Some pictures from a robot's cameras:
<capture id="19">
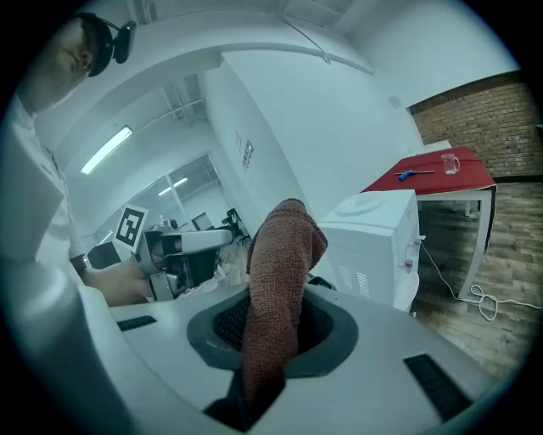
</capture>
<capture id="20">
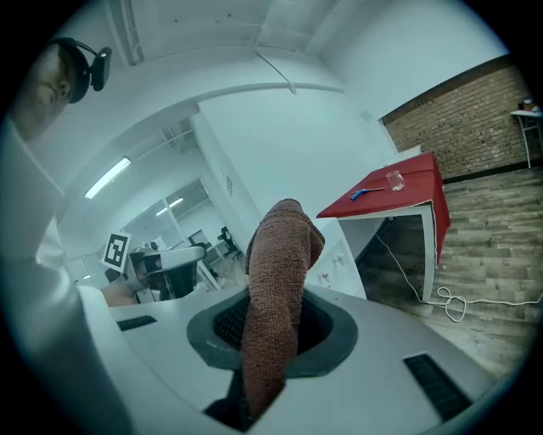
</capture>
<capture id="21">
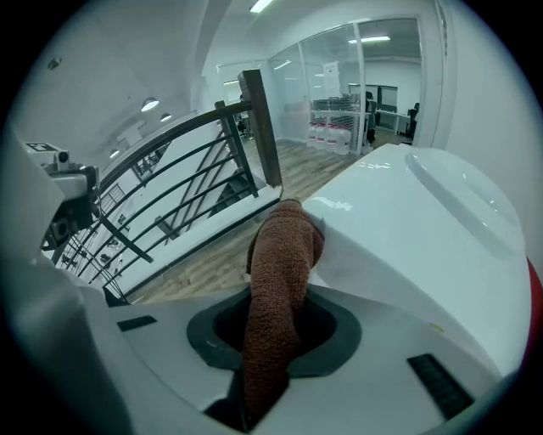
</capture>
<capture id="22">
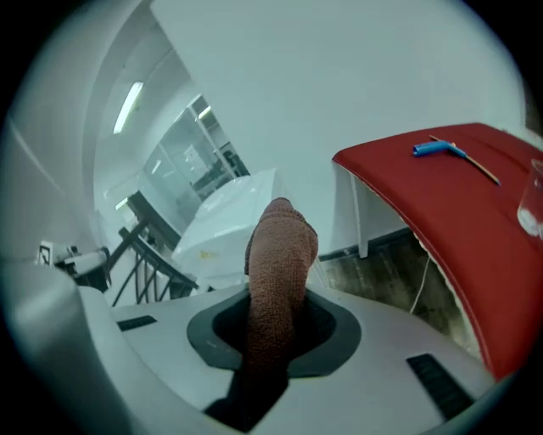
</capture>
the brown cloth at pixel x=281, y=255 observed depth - 79mm
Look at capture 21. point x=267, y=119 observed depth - 964mm
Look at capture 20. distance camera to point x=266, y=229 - 96mm
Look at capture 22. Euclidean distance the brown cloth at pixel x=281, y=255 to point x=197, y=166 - 3312mm
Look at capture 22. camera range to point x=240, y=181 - 355mm
